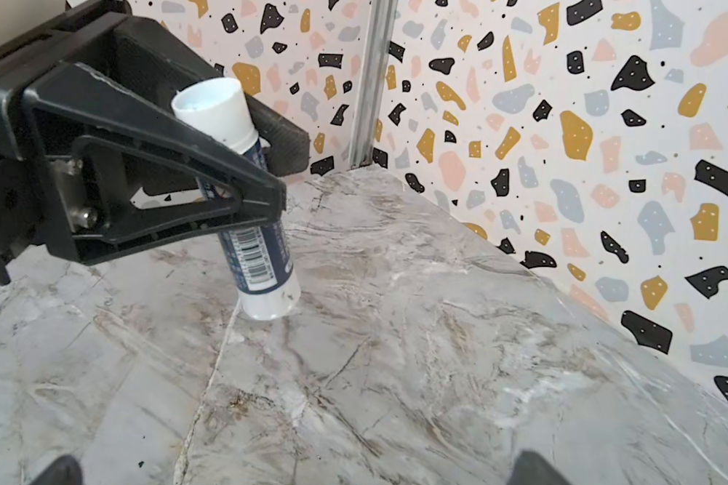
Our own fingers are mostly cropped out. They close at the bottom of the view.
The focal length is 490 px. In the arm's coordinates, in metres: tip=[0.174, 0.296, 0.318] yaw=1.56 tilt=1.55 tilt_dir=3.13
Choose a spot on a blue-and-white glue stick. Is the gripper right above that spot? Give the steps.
Blue-and-white glue stick: at (209, 105)
Where the gripper would land: below the image
Offset right in the image ~ -0.029 m
Offset up in the image ~ 0.090 m
Image right, in the arm's axes = (cos(yaw), sin(yaw)) = (cos(1.56), sin(1.56)) = (0.011, 1.000)
Image up, in the arm's axes = (-sin(yaw), cos(yaw)) = (-1.000, 0.011)
Move = offset right * image right + offset up * image up = -0.029 * (0.011, 1.000) + 0.090 * (-1.000, 0.011) = (-0.090, -0.028) m
New position = tip + move = (0.174, 0.296) + (-0.090, -0.028) = (0.084, 0.268) m
Length of the move = sqrt((-0.090)**2 + (-0.028)**2) = 0.094 m
Lined up (within 0.02 m)? 0.094 >= 0.02, so no
